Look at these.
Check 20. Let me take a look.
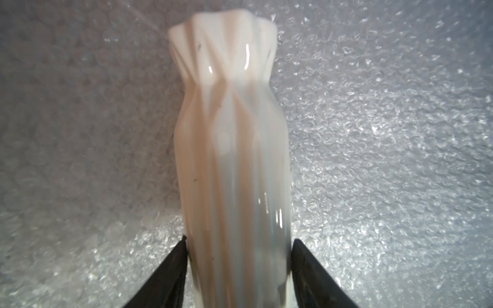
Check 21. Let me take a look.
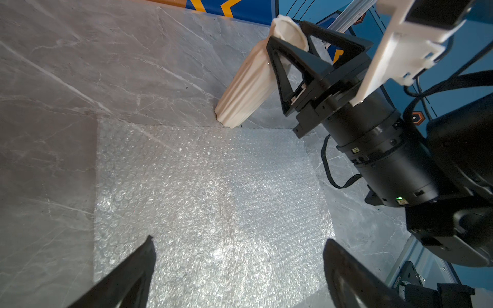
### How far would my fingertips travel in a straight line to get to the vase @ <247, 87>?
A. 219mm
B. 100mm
A.

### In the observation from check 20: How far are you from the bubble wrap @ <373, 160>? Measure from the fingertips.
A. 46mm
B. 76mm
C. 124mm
C.

